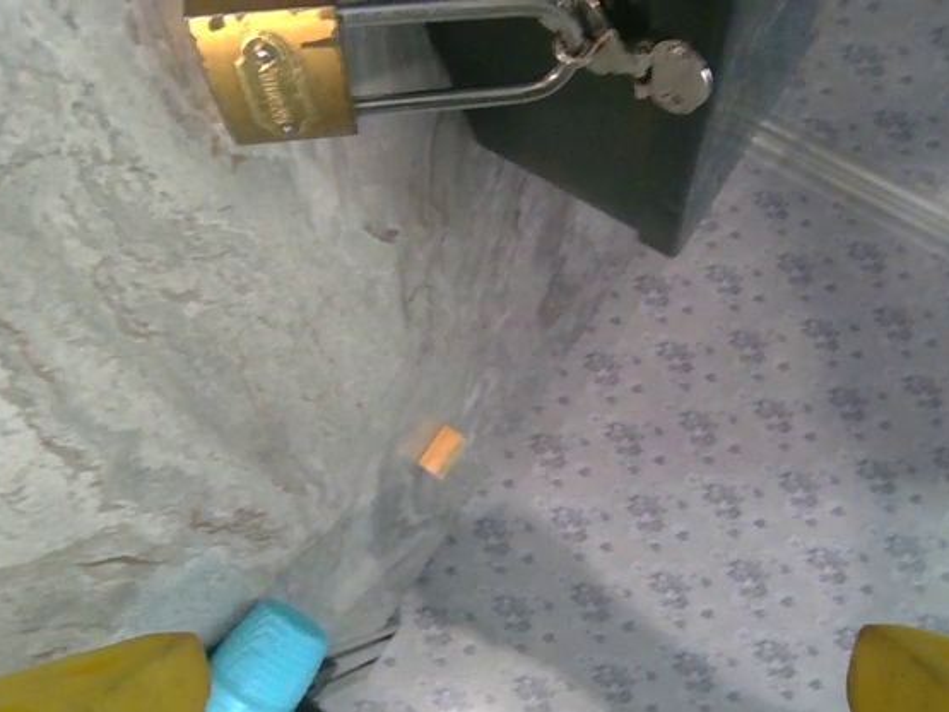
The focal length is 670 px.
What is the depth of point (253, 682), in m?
0.282
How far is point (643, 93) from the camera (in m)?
0.137
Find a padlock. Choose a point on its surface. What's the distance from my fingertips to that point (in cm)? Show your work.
Where the fingertips would meet: pixel (522, 664), depth ≈ 9.3 cm
Padlock: pixel (271, 52), depth ≈ 11.9 cm
Forward = object depth - fingertip depth = 11.9 - 9.3 = 2.6 cm
Right of the fingertips ≈ -4.5 cm
Down from the fingertips ≈ -9.9 cm
Distance = √(forward² + right² + down²) = √(2.6² + (-4.5)² + (-9.9)²) = 11.2 cm
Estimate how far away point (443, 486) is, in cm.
53.5
